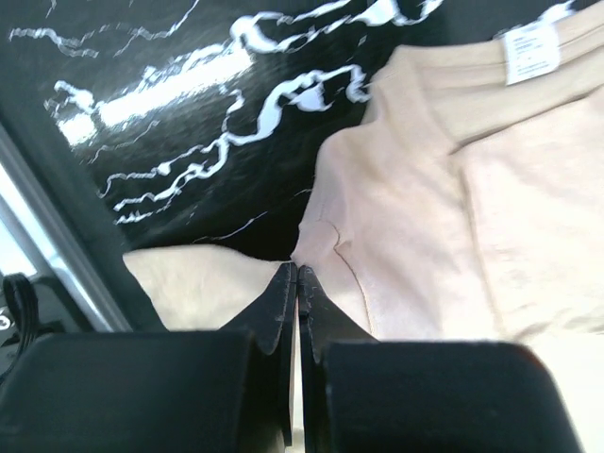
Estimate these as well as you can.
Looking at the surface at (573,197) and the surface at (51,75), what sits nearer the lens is the surface at (51,75).
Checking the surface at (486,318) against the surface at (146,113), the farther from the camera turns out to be the surface at (486,318).
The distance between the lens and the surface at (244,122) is 219 mm.
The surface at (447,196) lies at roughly 239 mm from the camera.
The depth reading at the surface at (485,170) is 235 mm.
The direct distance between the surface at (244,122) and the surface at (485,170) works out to 155 mm.
